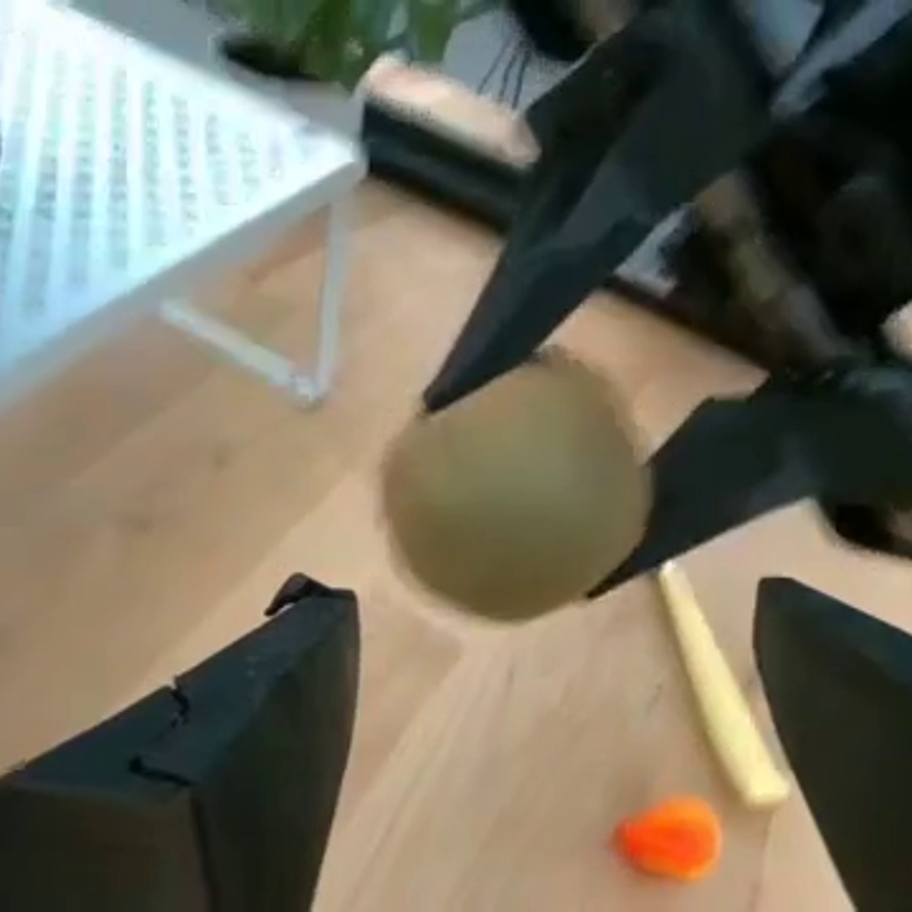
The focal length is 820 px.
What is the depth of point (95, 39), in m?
0.355
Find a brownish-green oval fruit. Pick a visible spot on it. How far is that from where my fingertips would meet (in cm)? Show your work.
Where the fingertips would meet: at (553, 608), depth ≈ 11.0 cm
Brownish-green oval fruit: at (513, 472), depth ≈ 13.3 cm
Forward = object depth − fingertip depth = 13.3 − 11.0 = 2.3 cm
Right of the fingertips ≈ -0.4 cm
Down from the fingertips ≈ -1.8 cm
Distance = √(forward² + right² + down²) = √(2.3² + (-0.4)² + (-1.8)²) = 2.9 cm
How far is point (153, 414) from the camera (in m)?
0.401
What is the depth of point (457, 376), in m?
0.152
